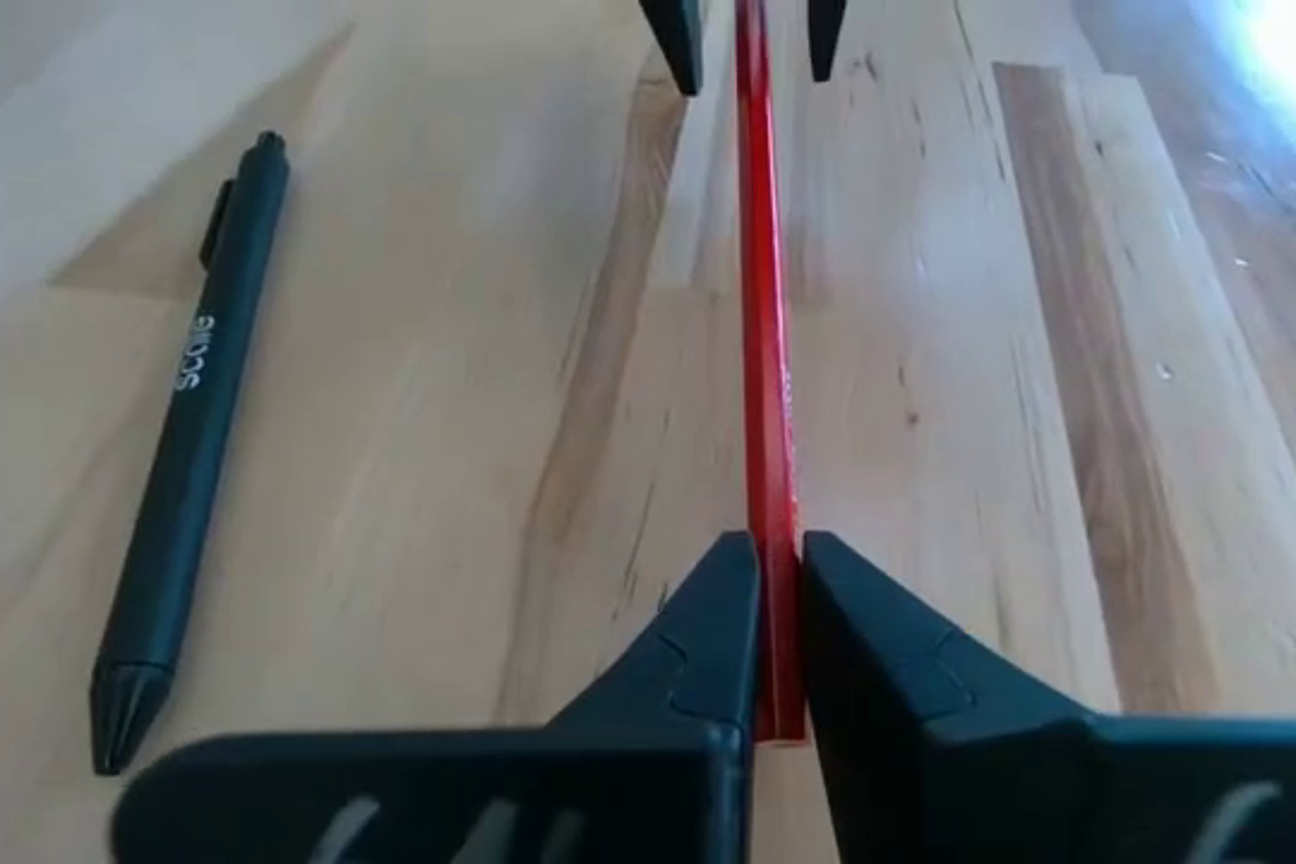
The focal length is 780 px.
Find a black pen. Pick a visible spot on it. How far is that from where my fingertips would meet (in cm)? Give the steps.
Where the fingertips would meet: at (786, 567), depth ~ 10.9 cm
Black pen: at (150, 613), depth ~ 11.5 cm
Forward = object depth - fingertip depth = 11.5 - 10.9 = 0.6 cm
Right of the fingertips ~ -9.4 cm
Down from the fingertips ~ 0.8 cm
Straight-line distance = sqrt(forward**2 + right**2 + down**2) = sqrt(0.6**2 + (-9.4)**2 + 0.8**2) = 9.5 cm
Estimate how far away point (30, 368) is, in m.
0.149
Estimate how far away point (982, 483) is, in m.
0.143
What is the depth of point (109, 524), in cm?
13.0
